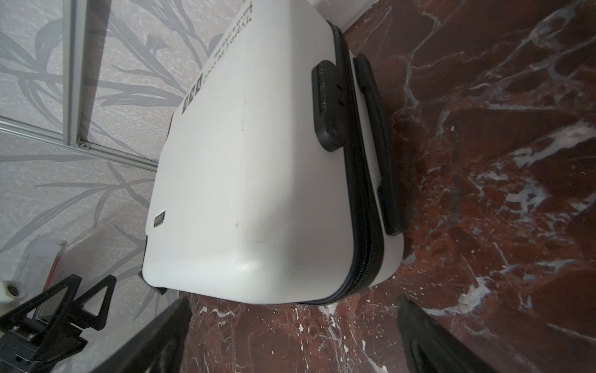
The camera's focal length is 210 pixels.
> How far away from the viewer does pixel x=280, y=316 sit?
approximately 37.8 centimetres
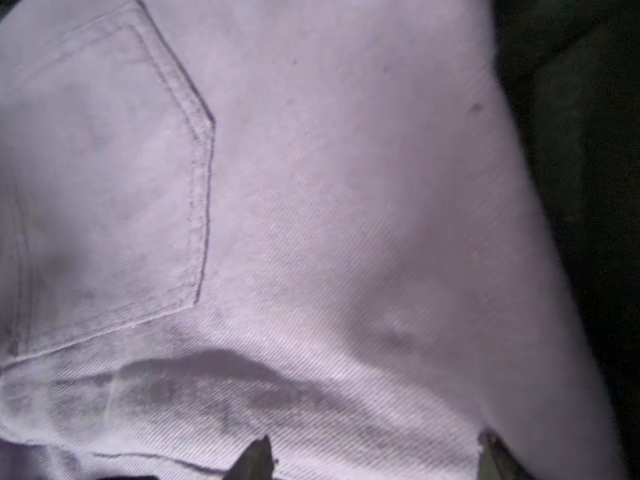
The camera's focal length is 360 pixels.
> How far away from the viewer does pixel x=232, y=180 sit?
approximately 13.1 centimetres
